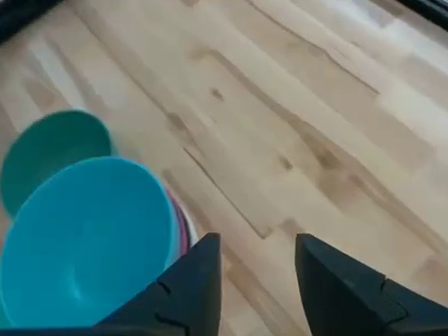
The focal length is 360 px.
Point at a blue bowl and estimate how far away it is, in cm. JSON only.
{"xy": [92, 243], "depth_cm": 32.7}
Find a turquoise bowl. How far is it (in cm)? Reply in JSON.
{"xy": [68, 138], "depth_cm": 47.1}
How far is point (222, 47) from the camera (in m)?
0.53
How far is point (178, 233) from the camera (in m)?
0.28
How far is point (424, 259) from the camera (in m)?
0.37
